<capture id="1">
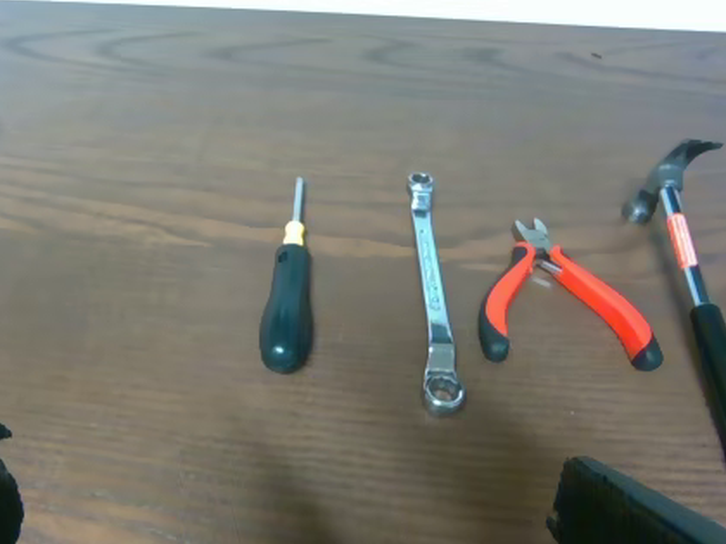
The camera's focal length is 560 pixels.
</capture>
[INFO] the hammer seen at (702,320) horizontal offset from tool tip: 7.7 in to the right
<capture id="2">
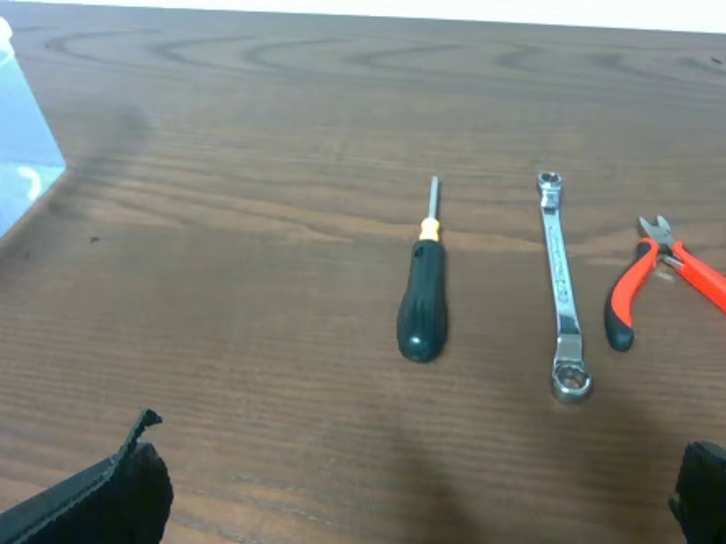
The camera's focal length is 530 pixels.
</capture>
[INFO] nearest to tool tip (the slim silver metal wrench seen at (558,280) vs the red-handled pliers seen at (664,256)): the slim silver metal wrench
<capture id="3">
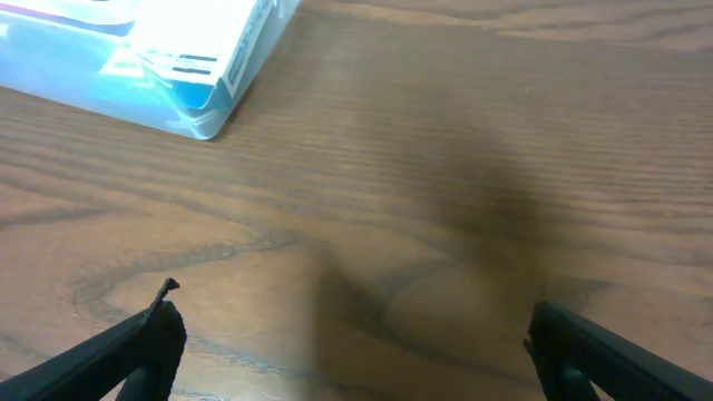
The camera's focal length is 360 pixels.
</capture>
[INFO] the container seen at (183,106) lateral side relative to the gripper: left
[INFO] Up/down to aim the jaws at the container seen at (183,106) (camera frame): up
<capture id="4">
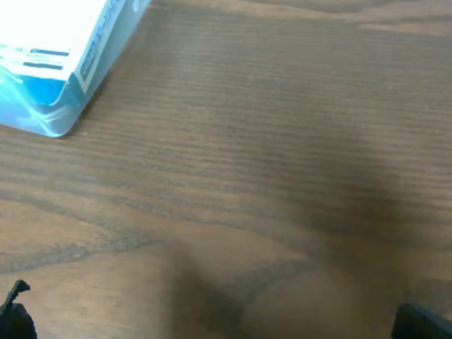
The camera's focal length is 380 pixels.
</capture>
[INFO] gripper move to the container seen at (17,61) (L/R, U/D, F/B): 4.3 in to the left, 2.1 in up, 6.0 in forward
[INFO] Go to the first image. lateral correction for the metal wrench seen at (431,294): 3.0 in to the right
